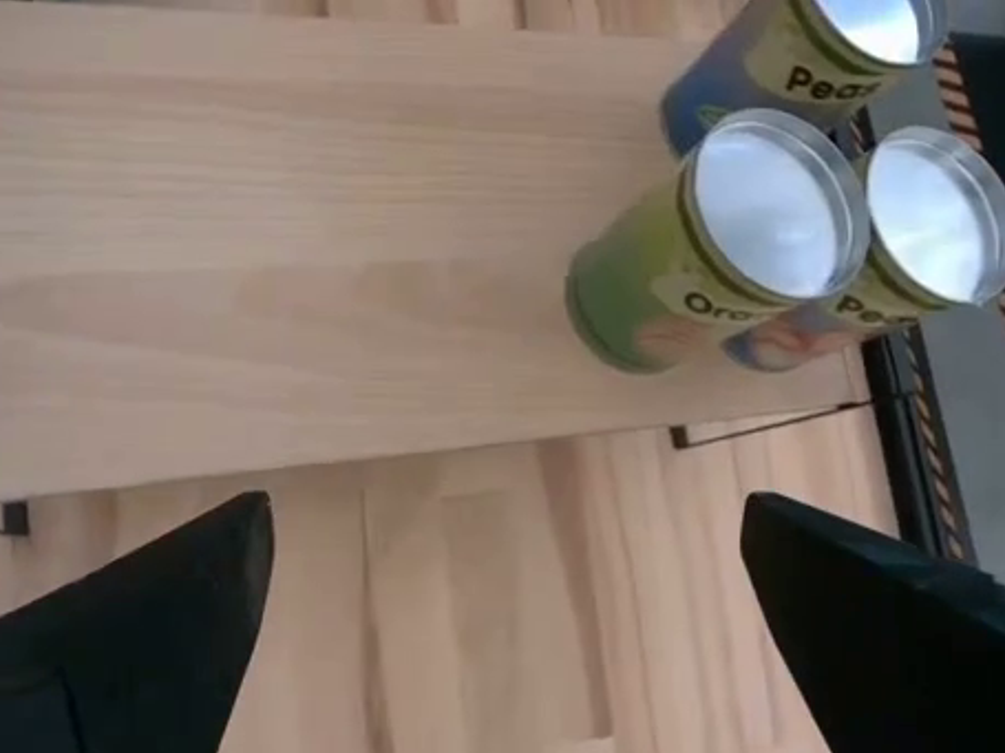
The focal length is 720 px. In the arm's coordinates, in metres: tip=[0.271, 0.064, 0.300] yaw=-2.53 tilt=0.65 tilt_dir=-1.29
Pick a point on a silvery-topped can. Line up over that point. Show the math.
Silvery-topped can: pixel (946, 248)
Where the gripper would land: (341, 560)
Gap right in the picture ≈ 0.185 m
Gap up in the picture ≈ 0.102 m
Picture right, in the arm's axes = (cos(yaw), sin(yaw)) = (cos(-2.53), sin(-2.53)) = (-0.819, -0.574)
Picture up, in the arm's axes = (-sin(yaw), cos(yaw)) = (0.574, -0.819)
Move = gap right * picture right + gap up * picture up = 0.185 * (-0.819, -0.574) + 0.102 * (0.574, -0.819) = (-0.093, -0.190) m
Goal = tip + move = (0.271, 0.064) + (-0.093, -0.190) = (0.178, -0.126) m
Distance to move = sqrt((-0.093)^2 + (-0.190)^2) = 0.212 m
Lined up before moving (within 0.02 m)? 0.212 >= 0.02, so no
